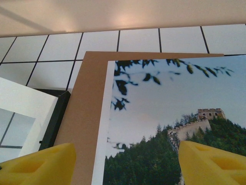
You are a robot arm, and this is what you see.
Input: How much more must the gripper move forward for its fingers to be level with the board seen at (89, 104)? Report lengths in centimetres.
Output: Approx. 18.6 cm.
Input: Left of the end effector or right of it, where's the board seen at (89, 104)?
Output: Left.
